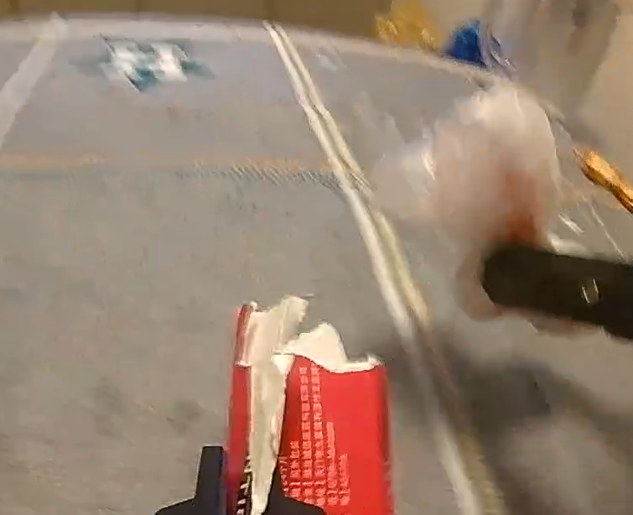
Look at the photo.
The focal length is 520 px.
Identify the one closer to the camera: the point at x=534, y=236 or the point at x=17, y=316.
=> The point at x=534, y=236, it seems.
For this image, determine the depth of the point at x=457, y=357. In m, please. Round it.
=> The depth is 0.21 m.
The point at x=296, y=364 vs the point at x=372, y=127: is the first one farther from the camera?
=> no
